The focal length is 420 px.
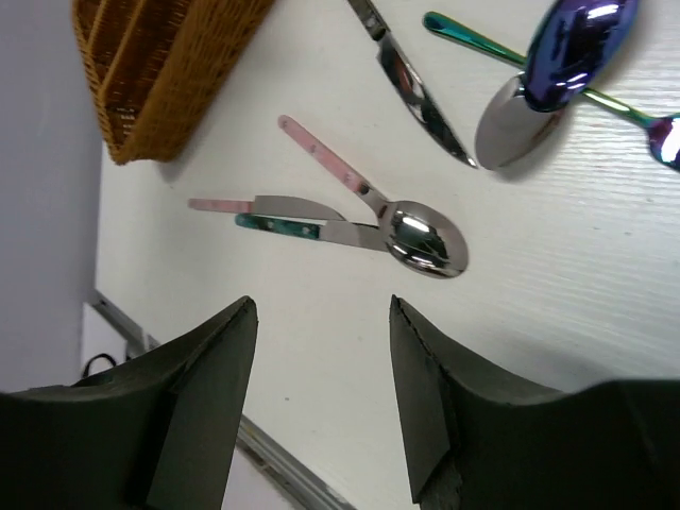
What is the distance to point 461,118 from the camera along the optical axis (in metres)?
0.26

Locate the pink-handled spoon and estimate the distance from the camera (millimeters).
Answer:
(369, 199), 303 millimeters

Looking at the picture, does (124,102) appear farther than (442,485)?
Yes

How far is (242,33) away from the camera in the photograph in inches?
15.26

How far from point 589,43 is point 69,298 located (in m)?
0.81

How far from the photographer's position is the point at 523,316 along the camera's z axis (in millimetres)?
236

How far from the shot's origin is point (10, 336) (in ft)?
2.22

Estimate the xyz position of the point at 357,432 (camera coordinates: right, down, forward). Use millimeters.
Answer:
(13, 133, 323)

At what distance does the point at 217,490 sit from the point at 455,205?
0.21m

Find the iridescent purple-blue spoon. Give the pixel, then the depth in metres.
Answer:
[579, 44], 0.196 metres

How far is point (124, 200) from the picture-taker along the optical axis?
0.62 meters

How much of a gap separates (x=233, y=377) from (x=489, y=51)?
232 mm

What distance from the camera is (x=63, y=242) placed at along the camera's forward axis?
2.289 feet

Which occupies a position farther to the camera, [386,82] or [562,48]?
[386,82]

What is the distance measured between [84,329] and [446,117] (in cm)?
75.2

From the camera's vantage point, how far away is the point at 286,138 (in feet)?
1.21

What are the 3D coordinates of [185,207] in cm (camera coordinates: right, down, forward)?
(-18.4, -6.4, 49.3)

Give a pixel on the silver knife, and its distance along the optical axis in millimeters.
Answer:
(409, 90), 278 millimeters

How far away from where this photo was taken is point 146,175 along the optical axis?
56.5 centimetres

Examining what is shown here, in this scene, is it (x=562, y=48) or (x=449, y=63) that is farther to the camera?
(x=449, y=63)

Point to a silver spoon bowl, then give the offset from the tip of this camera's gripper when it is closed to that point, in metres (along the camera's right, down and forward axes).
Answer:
(515, 122), offset (0.100, -0.091, 0.072)
